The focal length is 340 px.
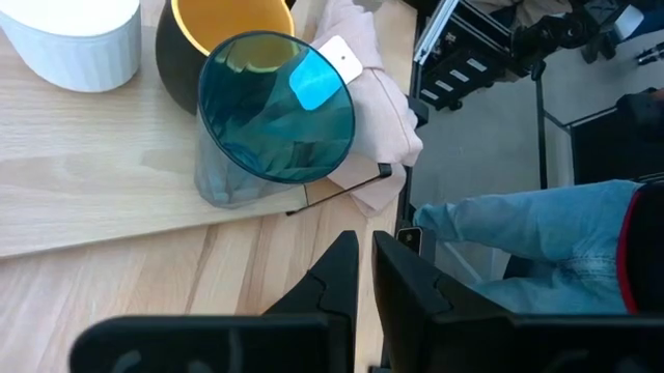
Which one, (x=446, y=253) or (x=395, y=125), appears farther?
(x=446, y=253)

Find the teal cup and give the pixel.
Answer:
(272, 117)

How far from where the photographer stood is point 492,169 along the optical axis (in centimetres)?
195.2

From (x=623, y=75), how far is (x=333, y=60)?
13.598 ft

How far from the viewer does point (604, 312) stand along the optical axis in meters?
0.651

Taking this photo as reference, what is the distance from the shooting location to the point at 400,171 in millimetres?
422

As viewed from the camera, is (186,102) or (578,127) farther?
(578,127)

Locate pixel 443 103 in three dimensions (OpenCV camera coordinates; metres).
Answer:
(0.259, -0.208, 0.800)

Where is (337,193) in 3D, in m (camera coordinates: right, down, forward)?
(0.004, 0.004, 0.422)

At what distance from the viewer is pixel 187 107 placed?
298 millimetres

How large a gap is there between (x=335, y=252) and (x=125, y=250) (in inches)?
11.47

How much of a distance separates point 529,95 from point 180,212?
264.7 centimetres

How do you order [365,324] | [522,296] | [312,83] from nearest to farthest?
[312,83] → [365,324] → [522,296]

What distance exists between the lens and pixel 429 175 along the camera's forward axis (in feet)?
5.573

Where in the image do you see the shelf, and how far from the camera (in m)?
[93, 181], 0.268 m

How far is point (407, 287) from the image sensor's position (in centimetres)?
6.8

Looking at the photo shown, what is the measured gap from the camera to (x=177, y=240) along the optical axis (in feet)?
1.072

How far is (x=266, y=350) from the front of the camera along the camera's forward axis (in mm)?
36

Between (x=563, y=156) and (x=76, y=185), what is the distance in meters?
2.798
